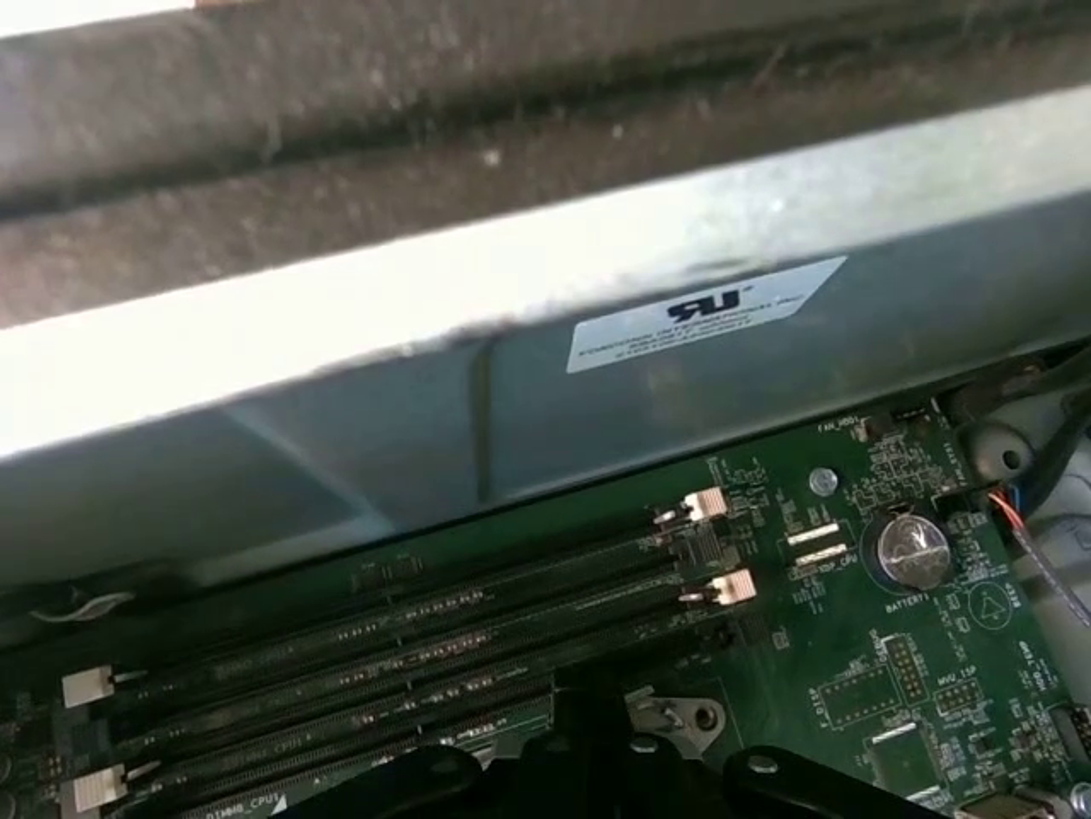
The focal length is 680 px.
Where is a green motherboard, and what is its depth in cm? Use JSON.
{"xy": [728, 570], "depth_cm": 17.2}
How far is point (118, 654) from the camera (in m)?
0.16
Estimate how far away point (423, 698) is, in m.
0.16
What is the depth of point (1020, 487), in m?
0.20
